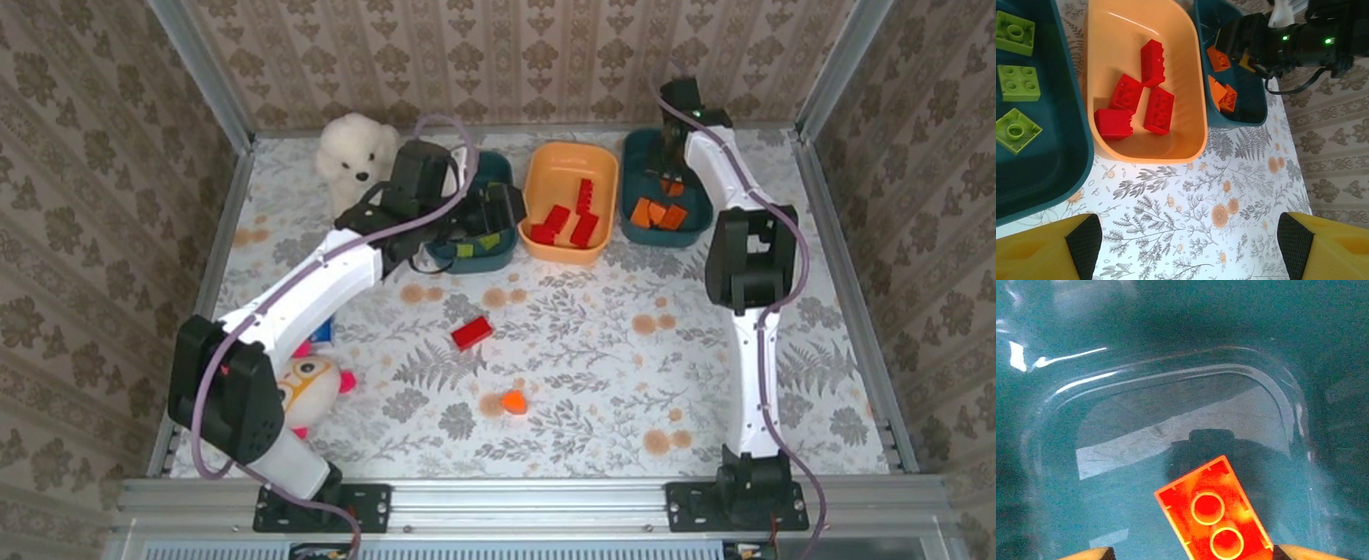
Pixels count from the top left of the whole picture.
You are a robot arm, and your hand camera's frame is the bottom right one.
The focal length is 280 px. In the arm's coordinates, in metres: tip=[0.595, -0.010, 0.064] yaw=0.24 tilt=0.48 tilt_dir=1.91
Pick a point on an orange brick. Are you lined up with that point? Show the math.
Orange brick: pixel (1214, 525)
Spot straight below the gripper: (1196, 541)
Gap right in the image ~ 0.008 m
Gap up in the image ~ 0.006 m
Image right, in the arm's axes = (cos(yaw), sin(yaw)) = (cos(0.24), sin(0.24)) = (0.971, 0.238)
Image up, in the arm's axes = (-sin(yaw), cos(yaw)) = (-0.238, 0.971)
Move = gap right * image right + gap up * image up = 0.008 * (0.971, 0.238) + 0.006 * (-0.238, 0.971) = (0.006, 0.008) m
Target = tip + move = (0.595, -0.010) + (0.006, 0.008) = (0.601, -0.002) m
Distance to move = sqrt(0.006**2 + 0.008**2) = 0.010 m
Lined up (within 0.02 m)? 0.010 < 0.02, so yes
